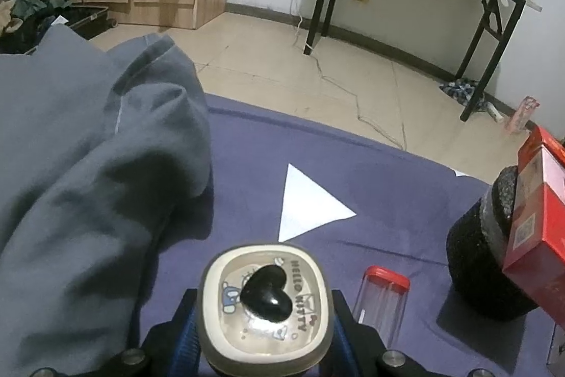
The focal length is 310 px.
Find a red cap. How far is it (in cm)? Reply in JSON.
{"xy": [388, 277], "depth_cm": 12.8}
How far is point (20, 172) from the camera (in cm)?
8.0
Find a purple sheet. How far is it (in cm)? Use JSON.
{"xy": [366, 168], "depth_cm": 16.8}
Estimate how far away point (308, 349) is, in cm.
8.7
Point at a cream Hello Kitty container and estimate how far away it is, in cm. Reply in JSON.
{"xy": [267, 317], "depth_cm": 9.2}
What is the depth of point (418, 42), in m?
1.360
